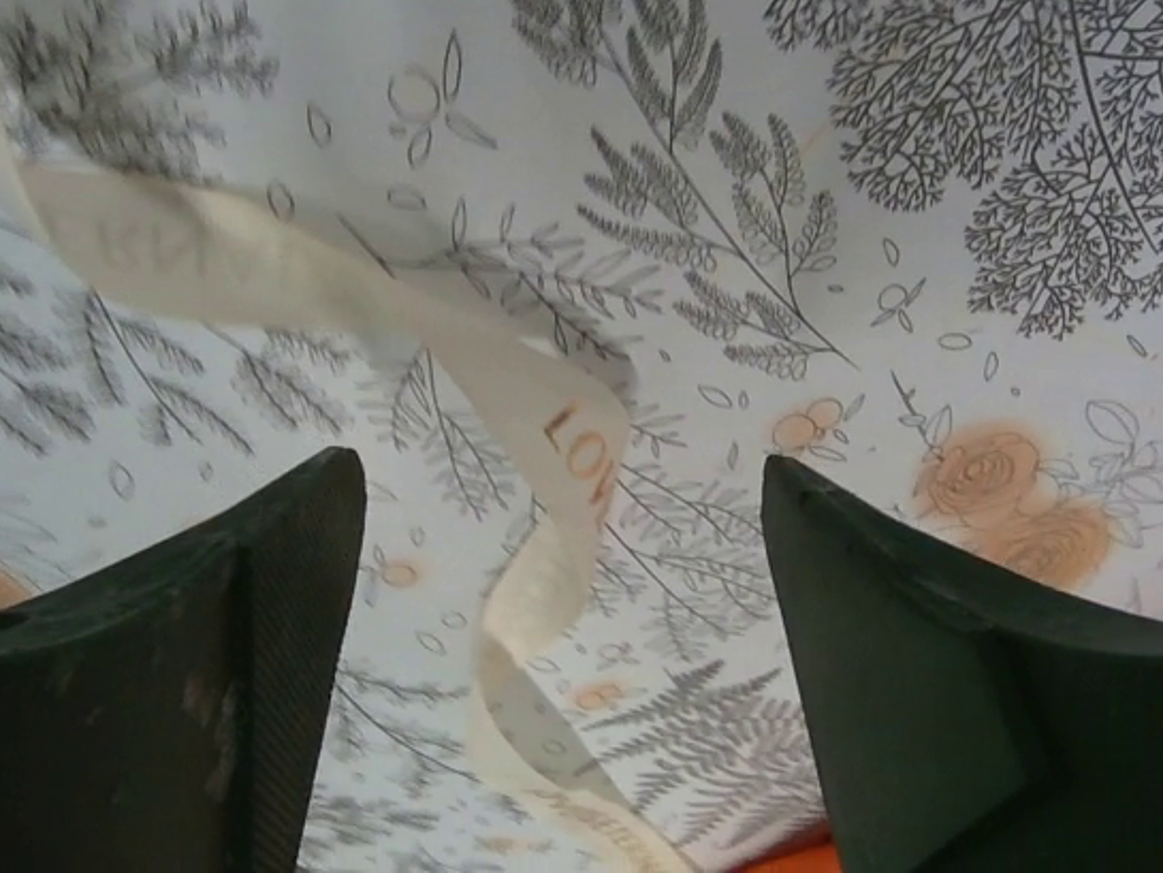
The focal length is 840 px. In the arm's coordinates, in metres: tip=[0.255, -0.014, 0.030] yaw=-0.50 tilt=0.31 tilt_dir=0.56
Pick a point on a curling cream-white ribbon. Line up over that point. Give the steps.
Curling cream-white ribbon: at (169, 248)
Going straight down, the gripper lands at: (545, 402)
Error right in the image ≈ -0.063 m
Error up in the image ≈ 0.036 m
Image right, in the arm's axes = (cos(yaw), sin(yaw)) = (cos(-0.50), sin(-0.50)) = (0.878, -0.479)
Image up, in the arm's axes = (-sin(yaw), cos(yaw)) = (0.479, 0.878)
Move = error right · image right + error up · image up = -0.063 · (0.878, -0.479) + 0.036 · (0.479, 0.878) = (-0.038, 0.062) m
Goal = tip + move = (0.255, -0.014) + (-0.038, 0.062) = (0.217, 0.048) m
Distance to move = √((-0.038)² + 0.062²) = 0.073 m
Lined up before moving (within 0.02 m)? 0.073 ≥ 0.02, so no
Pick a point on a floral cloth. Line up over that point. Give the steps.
Floral cloth: at (843, 148)
Going straight down, the gripper lands at: (545, 402)
Error right in the image ≈ 0.053 m
Error up in the image ≈ 0.048 m
Image right, in the arm's axes = (cos(yaw), sin(yaw)) = (cos(-0.50), sin(-0.50)) = (0.878, -0.479)
Image up, in the arm's axes = (-sin(yaw), cos(yaw)) = (0.479, 0.878)
Move = error right · image right + error up · image up = 0.053 · (0.878, -0.479) + 0.048 · (0.479, 0.878) = (0.070, 0.017) m
Goal = tip + move = (0.255, -0.014) + (0.070, 0.017) = (0.325, 0.003) m
Distance to move = √(0.070² + 0.017²) = 0.072 m
Lined up before moving (within 0.02 m)? 0.072 ≥ 0.02, so no
